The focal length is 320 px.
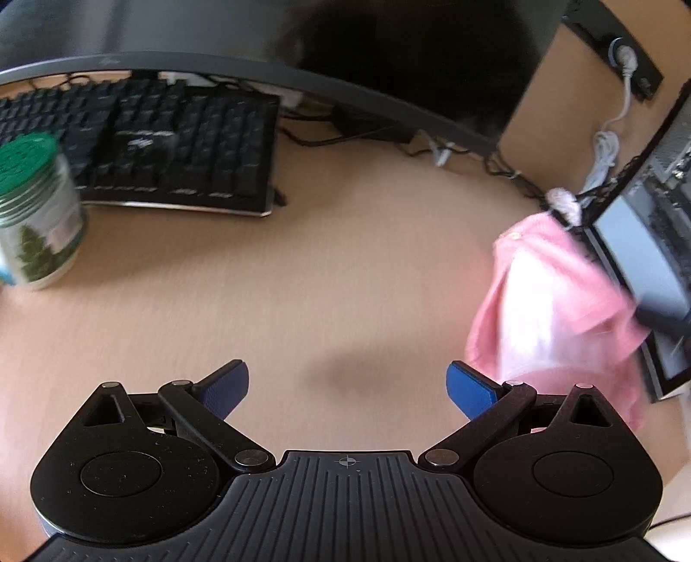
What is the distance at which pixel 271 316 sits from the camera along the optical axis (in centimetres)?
20.0

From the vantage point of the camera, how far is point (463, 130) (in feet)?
0.78

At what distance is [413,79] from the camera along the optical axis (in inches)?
8.18

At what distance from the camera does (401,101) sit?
222 mm

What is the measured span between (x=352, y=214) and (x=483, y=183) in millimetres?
264

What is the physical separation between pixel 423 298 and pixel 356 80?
0.583 feet

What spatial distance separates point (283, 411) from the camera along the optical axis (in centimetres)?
16.9

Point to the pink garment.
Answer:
(557, 311)

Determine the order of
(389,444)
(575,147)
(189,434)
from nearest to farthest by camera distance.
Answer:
(189,434) < (389,444) < (575,147)

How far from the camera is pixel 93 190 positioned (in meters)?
0.18

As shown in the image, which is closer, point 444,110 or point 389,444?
point 389,444

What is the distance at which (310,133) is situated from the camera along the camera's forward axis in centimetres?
34.1

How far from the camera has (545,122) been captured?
15.38 inches

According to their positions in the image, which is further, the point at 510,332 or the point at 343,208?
the point at 343,208

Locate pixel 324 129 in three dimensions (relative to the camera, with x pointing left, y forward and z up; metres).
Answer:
(0.017, 0.358, 0.192)

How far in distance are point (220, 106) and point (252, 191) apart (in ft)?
0.29

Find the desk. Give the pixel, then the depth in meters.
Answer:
[267, 276], 0.216 meters

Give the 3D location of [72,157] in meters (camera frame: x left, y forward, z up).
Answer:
(0.202, 0.172, 0.101)

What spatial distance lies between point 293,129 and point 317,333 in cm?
24.8
